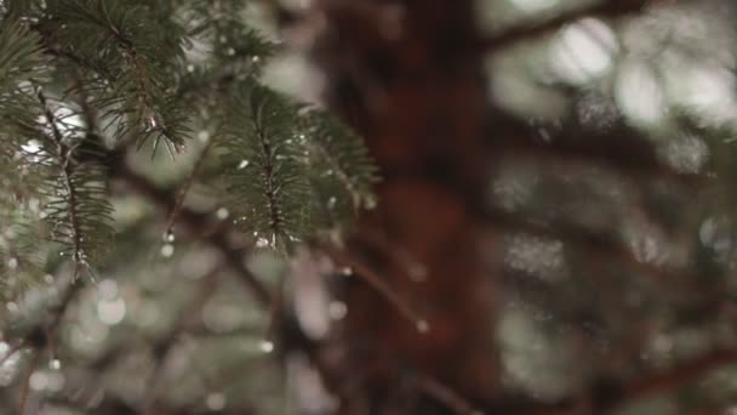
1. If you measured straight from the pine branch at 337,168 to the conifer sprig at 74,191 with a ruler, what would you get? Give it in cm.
Approximately 13.7 cm.
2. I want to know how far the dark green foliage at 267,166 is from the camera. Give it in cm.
Approximately 59.3 cm.
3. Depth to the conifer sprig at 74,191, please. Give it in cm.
Approximately 58.4 cm.
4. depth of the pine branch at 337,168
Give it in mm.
Approximately 663 mm.
